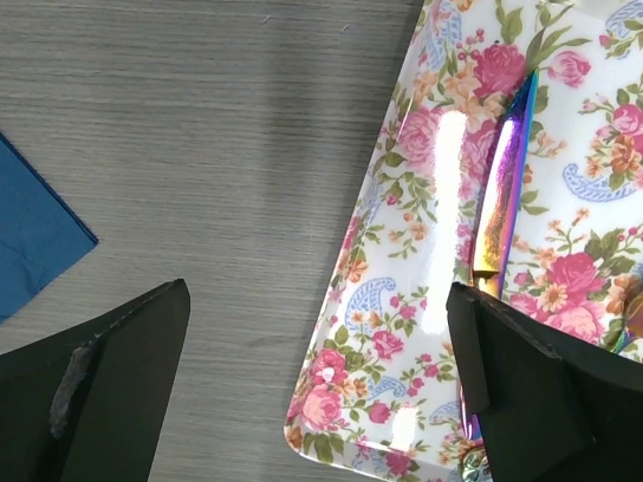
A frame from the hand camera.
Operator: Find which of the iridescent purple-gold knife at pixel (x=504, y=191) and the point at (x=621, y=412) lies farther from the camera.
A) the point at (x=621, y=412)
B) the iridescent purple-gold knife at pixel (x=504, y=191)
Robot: B
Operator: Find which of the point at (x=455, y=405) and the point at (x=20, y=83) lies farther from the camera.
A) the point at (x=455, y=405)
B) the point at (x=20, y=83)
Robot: A
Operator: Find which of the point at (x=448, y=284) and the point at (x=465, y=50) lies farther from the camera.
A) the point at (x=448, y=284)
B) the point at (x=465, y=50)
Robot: A
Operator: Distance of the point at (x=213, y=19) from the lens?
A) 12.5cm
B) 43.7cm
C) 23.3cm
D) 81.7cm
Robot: C
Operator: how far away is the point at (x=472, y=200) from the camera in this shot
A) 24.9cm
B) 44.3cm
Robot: A
